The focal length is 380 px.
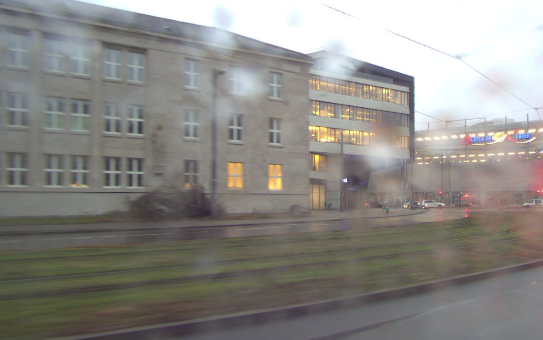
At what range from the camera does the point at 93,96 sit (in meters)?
25.6

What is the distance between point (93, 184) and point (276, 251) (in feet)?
65.3

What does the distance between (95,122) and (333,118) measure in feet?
127

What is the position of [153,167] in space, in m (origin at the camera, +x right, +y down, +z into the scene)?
(-7.96, -0.12, 26.33)

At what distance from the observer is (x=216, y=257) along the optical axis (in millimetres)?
8288

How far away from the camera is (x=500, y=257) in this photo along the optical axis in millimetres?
8201

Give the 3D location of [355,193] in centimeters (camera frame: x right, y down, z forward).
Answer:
(1445, 385, 6429)

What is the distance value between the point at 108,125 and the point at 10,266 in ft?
86.5

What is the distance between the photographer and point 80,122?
25632mm

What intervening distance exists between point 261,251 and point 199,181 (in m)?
19.3

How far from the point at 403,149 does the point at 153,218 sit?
5111 cm

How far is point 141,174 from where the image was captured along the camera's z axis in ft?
105

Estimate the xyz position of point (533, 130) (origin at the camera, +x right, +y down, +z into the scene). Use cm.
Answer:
(2334, -343, 3253)

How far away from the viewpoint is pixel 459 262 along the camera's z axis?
25.0ft

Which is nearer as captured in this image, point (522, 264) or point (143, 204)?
point (522, 264)

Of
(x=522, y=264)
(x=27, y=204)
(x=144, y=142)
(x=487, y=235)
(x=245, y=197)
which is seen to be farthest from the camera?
(x=245, y=197)

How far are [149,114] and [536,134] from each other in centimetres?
3233

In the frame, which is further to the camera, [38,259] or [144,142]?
[144,142]

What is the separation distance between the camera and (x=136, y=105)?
27832 millimetres

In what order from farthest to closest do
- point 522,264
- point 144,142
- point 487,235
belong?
point 144,142 → point 487,235 → point 522,264

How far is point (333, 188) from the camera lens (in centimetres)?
5862

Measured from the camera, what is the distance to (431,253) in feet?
27.4

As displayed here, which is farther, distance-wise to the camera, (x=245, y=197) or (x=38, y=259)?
(x=245, y=197)
